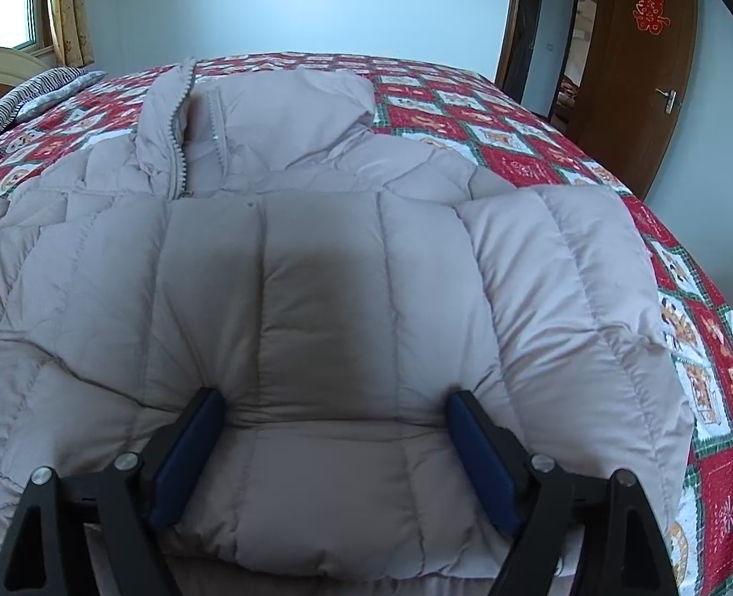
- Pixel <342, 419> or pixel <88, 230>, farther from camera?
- Pixel <88, 230>
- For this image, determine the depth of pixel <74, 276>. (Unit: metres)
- 0.10 meters
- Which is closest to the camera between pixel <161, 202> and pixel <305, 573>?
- Pixel <305, 573>
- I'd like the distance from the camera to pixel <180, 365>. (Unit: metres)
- 0.10 meters
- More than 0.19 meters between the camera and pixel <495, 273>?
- No
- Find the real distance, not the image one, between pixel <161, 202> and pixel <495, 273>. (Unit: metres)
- 0.15 meters
